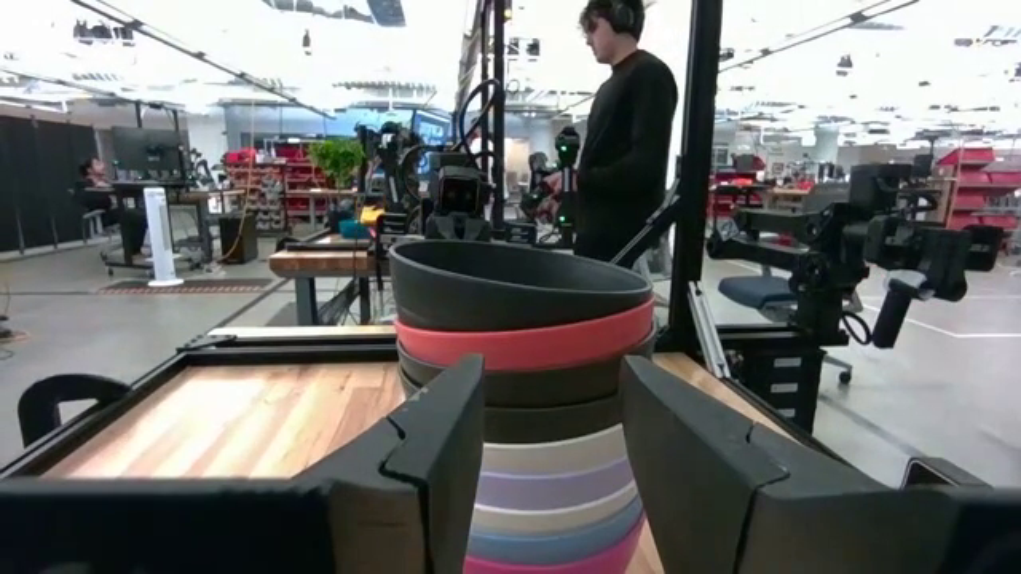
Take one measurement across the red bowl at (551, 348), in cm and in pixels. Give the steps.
True span ≈ 12.2 cm
Edge pixels: (406, 350), (647, 330)
Span in the image = √((647 - 406)² + (350 - 330)²) = 242 px
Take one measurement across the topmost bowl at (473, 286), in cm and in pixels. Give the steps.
True span ≈ 14.2 cm
Edge pixels: (394, 286), (651, 286)
Span in the image = 651 - 394 = 257 px
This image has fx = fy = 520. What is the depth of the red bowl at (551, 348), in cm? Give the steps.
Distance from the camera = focal length × true span / span in the image = 520 × 12.2 / 242 = 26.2 cm
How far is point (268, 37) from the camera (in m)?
5.23
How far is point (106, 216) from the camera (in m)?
5.50
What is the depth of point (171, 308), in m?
4.21
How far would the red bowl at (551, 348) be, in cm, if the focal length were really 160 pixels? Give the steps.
Distance from the camera = focal length × true span / span in the image = 160 × 12.2 / 242 = 8.1 cm
